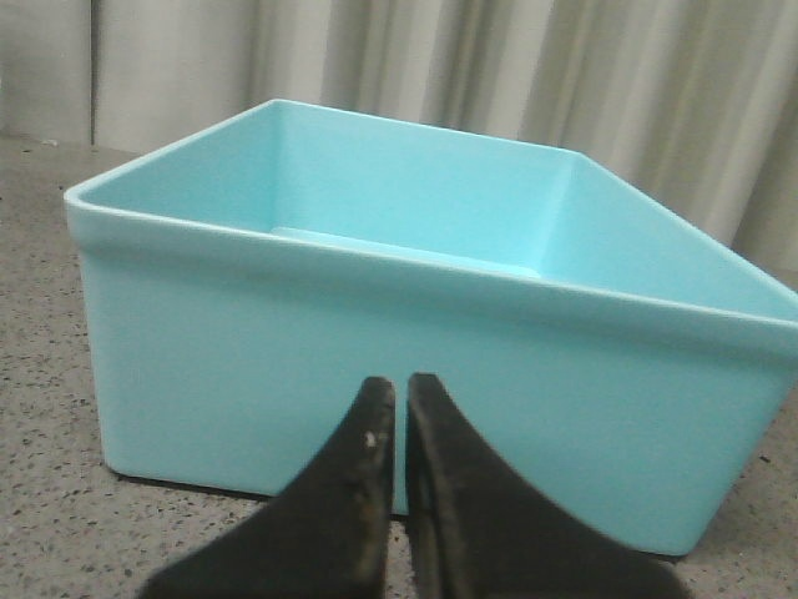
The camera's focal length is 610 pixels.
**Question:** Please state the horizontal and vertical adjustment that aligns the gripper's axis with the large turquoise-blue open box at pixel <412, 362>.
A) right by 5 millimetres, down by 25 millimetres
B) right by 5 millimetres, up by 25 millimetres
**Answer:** A

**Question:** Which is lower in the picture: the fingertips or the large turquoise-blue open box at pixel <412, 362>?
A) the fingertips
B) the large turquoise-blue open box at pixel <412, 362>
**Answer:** A

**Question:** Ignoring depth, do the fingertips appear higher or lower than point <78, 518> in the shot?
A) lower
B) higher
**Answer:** B

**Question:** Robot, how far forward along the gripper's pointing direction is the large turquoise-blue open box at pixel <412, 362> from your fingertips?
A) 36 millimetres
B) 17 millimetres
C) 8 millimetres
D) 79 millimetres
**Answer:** D

